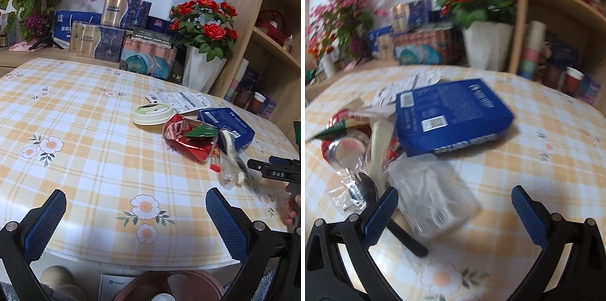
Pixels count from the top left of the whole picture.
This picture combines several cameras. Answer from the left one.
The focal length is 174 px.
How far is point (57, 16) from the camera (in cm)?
69.6
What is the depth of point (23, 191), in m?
0.183
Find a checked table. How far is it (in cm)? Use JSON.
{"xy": [80, 127], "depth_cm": 30.5}
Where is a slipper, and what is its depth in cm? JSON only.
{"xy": [57, 277], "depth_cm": 37.6}
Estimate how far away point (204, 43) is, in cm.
50.3
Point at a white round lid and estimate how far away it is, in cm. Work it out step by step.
Location: (152, 113)
Opposite edges: (131, 116), (175, 112)
Apparent span = √((175 - 131)² + (116 - 112)²) = 44 px
Physical span ≈ 8.7 cm
Distance from the camera = focal length · physical span / apparent span = 174 · 8.7 / 44 = 34.4 cm
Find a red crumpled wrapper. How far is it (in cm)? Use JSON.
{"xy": [187, 141], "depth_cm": 28.0}
